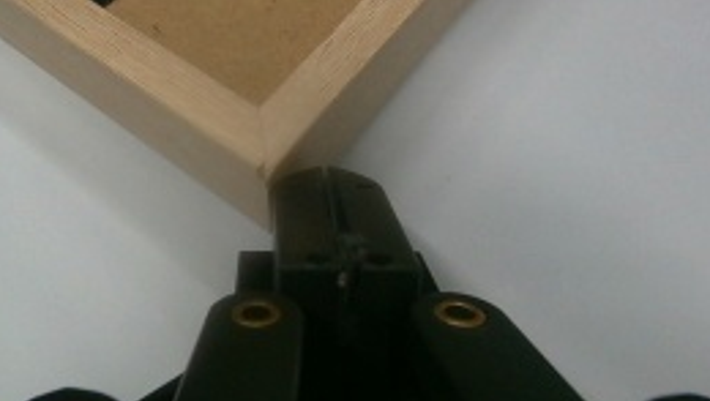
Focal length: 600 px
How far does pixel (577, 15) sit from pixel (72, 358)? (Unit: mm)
138 mm
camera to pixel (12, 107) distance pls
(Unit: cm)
12.6 cm
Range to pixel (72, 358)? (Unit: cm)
10.4 cm
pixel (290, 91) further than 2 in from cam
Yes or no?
yes
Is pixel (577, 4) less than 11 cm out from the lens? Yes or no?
no
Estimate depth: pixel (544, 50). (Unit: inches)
5.8 in
